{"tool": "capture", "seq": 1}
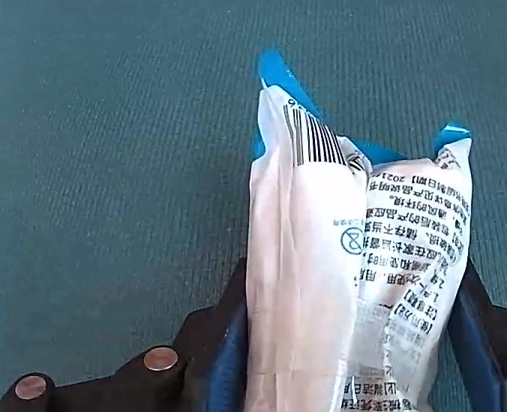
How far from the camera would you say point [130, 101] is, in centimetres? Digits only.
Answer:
17.4
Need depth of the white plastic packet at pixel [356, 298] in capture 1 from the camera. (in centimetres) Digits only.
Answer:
8.6
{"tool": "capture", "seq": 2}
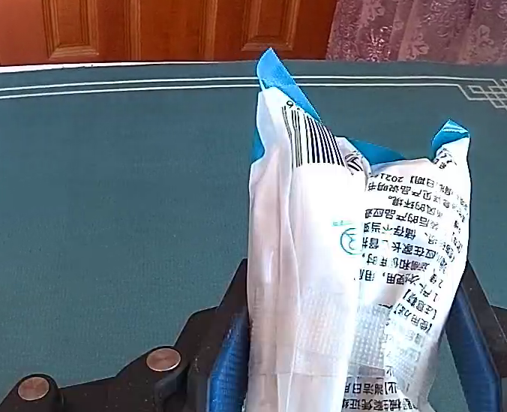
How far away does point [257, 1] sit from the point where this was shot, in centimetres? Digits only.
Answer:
85.8
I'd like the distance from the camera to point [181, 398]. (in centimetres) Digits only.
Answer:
7.9
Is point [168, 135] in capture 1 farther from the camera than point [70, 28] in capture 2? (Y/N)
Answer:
N
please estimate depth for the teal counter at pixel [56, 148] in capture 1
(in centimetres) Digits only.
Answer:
16.9
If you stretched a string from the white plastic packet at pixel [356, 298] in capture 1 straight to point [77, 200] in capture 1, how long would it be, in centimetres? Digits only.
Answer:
11.0
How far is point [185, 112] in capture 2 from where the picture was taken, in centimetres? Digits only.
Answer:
36.1
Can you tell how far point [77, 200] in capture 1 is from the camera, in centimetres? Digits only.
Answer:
15.6
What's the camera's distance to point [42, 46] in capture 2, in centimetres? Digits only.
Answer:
83.8
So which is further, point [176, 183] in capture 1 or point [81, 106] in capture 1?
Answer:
point [81, 106] in capture 1
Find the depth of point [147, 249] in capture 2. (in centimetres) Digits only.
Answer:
27.5
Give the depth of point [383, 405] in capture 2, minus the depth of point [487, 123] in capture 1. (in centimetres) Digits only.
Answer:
-6.8
